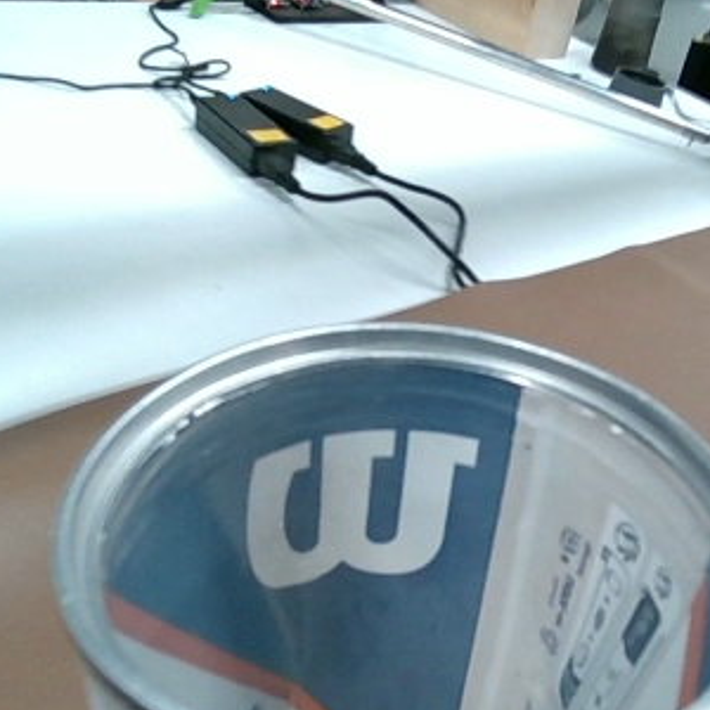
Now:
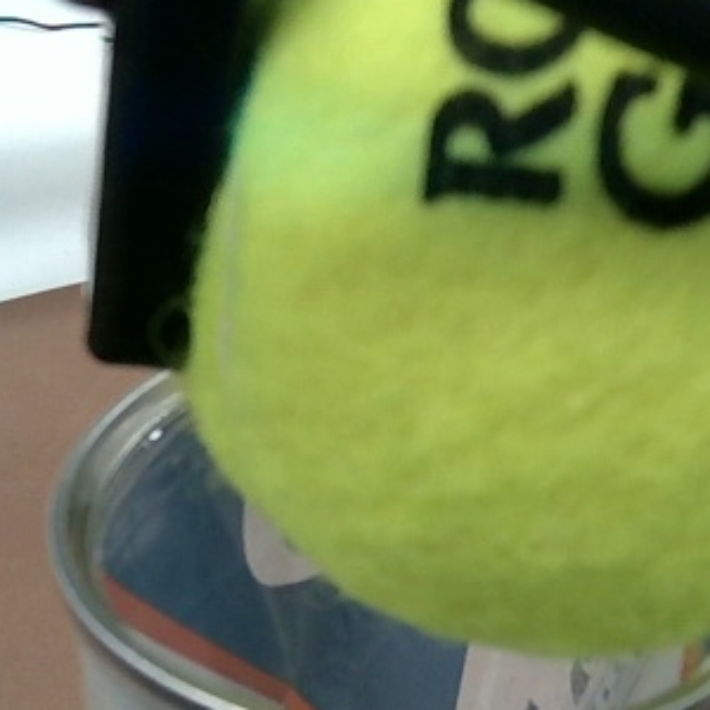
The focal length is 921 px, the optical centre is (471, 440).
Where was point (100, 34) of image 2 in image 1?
[135, 95]
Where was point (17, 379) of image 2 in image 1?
hidden
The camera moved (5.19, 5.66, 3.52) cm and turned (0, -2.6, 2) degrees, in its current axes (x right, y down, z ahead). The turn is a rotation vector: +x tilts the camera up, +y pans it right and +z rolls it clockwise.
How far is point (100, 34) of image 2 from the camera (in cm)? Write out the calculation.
Same point in image 1: (135, 95)
Lens distortion: small
With the camera's turn undone = (135, 95) rotated by (0, 2.6, -2) degrees = (170, 111)
Disparity in y = 111 - 34 = 77 px
Pixels from centre = 111 - 440 = -329 px
Depth = (focal length · move down - pixels from centre · move ahead) / disparity = (921 · 5.66 - (-329) · 3.52) / 77 = (5212.86 - (-1158.08)) / 77 = 6370.94 / 77 = 82.7 cm
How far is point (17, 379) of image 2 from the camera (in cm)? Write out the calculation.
Same point in image 1: hidden, so can't triangulate
Estimated depth ≈ 41.6 cm
